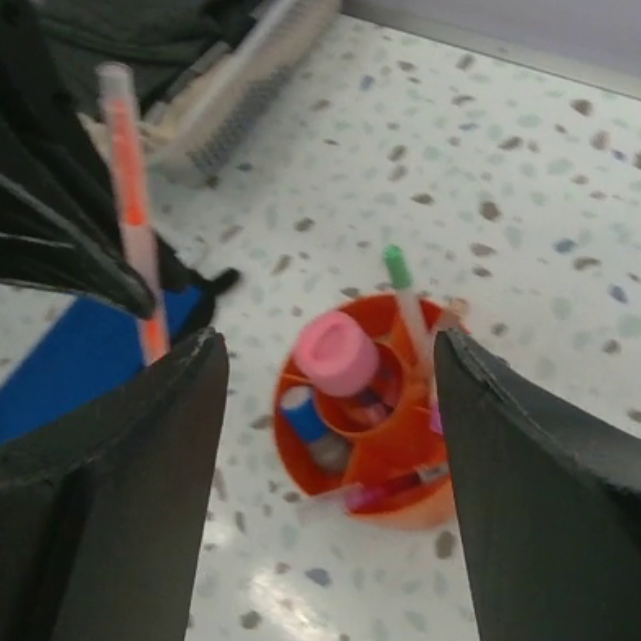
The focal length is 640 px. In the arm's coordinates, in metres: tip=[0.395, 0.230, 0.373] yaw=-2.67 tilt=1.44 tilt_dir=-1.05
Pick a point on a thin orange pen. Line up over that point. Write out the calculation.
Thin orange pen: pixel (119, 108)
Where the gripper would land: (514, 548)
Error right in the picture ~ -0.055 m
Error up in the picture ~ 0.072 m
Picture right, in the arm's axes = (cos(yaw), sin(yaw)) = (cos(-2.67), sin(-2.67)) = (-0.891, -0.454)
Picture up, in the arm's axes = (-sin(yaw), cos(yaw)) = (0.454, -0.891)
Move = error right * picture right + error up * picture up = -0.055 * (-0.891, -0.454) + 0.072 * (0.454, -0.891) = (0.082, -0.039) m
Goal = tip + move = (0.395, 0.230) + (0.082, -0.039) = (0.477, 0.191) m
Distance to move = sqrt(0.082**2 + (-0.039)**2) = 0.091 m
Lined up to begin with (within 0.02 m)? 0.091 >= 0.02, so no
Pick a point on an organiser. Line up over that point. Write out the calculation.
Organiser: pixel (403, 444)
Where the gripper would land: (514, 548)
Error right in the picture ~ -0.049 m
Error up in the picture ~ 0.050 m
Picture right, in the arm's axes = (cos(yaw), sin(yaw)) = (cos(-2.67), sin(-2.67)) = (-0.891, -0.454)
Picture up, in the arm's axes = (-sin(yaw), cos(yaw)) = (0.454, -0.891)
Move = error right * picture right + error up * picture up = -0.049 * (-0.891, -0.454) + 0.050 * (0.454, -0.891) = (0.066, -0.022) m
Goal = tip + move = (0.395, 0.230) + (0.066, -0.022) = (0.461, 0.208) m
Distance to move = sqrt(0.066**2 + (-0.022)**2) = 0.070 m
Lined up to begin with (within 0.02 m)? 0.070 >= 0.02, so no
